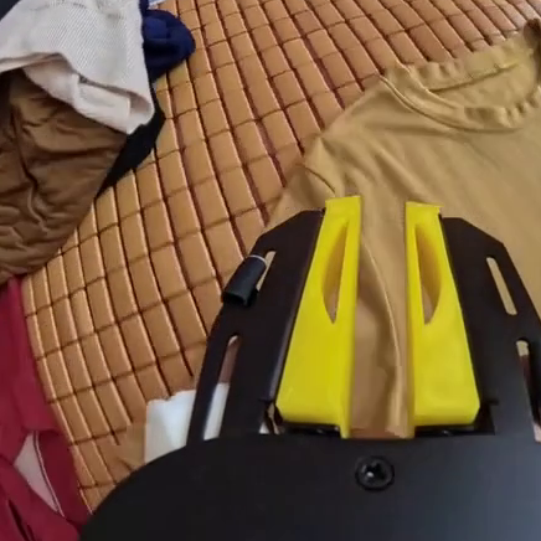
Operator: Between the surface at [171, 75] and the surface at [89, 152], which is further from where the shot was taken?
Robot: The surface at [171, 75].
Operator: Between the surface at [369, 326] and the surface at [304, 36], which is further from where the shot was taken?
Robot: The surface at [304, 36].
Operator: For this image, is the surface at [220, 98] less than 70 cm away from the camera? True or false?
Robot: True
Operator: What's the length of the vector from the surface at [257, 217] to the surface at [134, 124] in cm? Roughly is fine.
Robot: About 12 cm, straight-line.
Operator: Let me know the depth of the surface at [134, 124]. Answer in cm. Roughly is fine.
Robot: About 26 cm.
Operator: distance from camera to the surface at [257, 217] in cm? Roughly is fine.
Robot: Its depth is about 26 cm.
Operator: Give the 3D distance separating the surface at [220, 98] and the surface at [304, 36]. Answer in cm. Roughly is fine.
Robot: approx 10 cm
